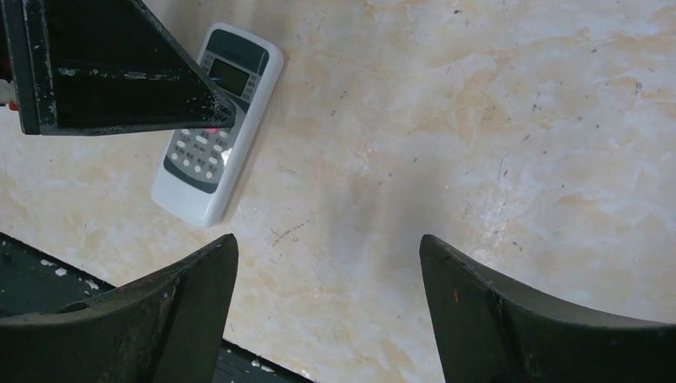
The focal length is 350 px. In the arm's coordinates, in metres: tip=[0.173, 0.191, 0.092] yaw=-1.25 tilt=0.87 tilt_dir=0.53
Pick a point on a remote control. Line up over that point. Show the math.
Remote control: at (240, 60)
Where the gripper would land: (359, 221)
Offset right in the image ≈ -0.074 m
Offset up in the image ≈ 0.103 m
Image right, in the arm's axes = (cos(yaw), sin(yaw)) = (cos(-1.25), sin(-1.25)) = (0.315, -0.949)
Image up, in the arm's axes = (-sin(yaw), cos(yaw)) = (0.949, 0.315)
Move = offset right × image right + offset up × image up = -0.074 × (0.315, -0.949) + 0.103 × (0.949, 0.315) = (0.074, 0.103) m
Target = tip + move = (0.173, 0.191) + (0.074, 0.103) = (0.247, 0.294) m
Distance to move = √(0.074² + 0.103²) = 0.127 m
Lined up to begin with (within 0.02 m)? 0.127 ≥ 0.02, so no
